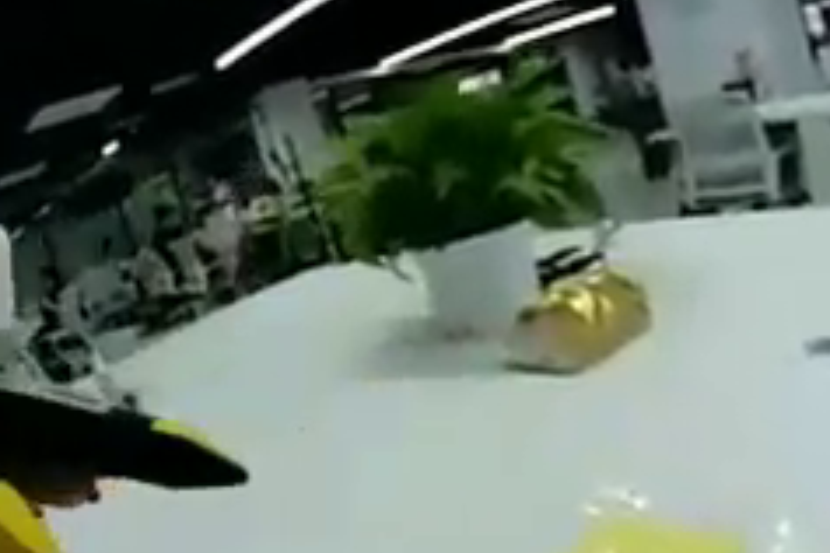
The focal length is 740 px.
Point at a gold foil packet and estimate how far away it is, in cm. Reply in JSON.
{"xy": [590, 313], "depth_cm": 74.0}
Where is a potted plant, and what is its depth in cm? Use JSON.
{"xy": [450, 183], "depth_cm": 80.0}
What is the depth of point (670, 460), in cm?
52.1
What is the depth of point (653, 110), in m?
5.117
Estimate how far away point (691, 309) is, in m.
0.823
